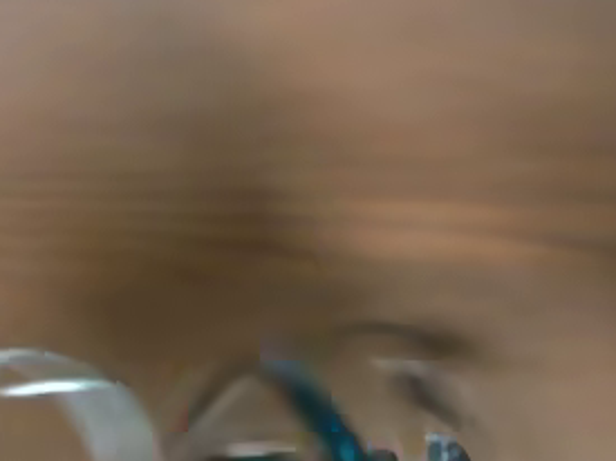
### how about the surface at (229, 323), is it farther than 0.2 meters from the camera
[A] No [B] Yes
B

### How much is the distance from the surface at (68, 164) to the surface at (321, 189)?
[A] 0.159 meters [B] 0.318 meters
A

### What distance separates the surface at (200, 258) from the camera?
[A] 0.380 meters [B] 0.608 meters
A

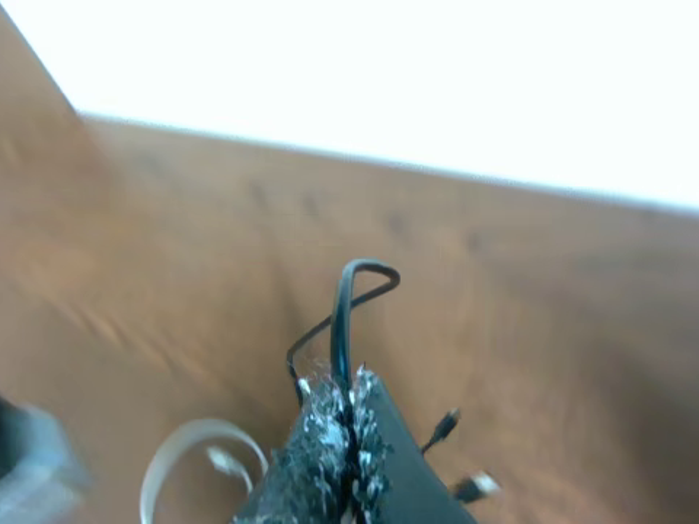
### how about the surface at (86, 133), is it farther than 0.4 meters from the camera
[A] Yes [B] No
A

### How much is the distance from the surface at (230, 147) to the surface at (374, 227)?
[A] 0.137 meters [B] 0.289 meters
B

### What distance separates the surface at (427, 344) from the camera?
[A] 0.867 meters [B] 0.301 meters [C] 0.609 meters [D] 0.428 meters
D

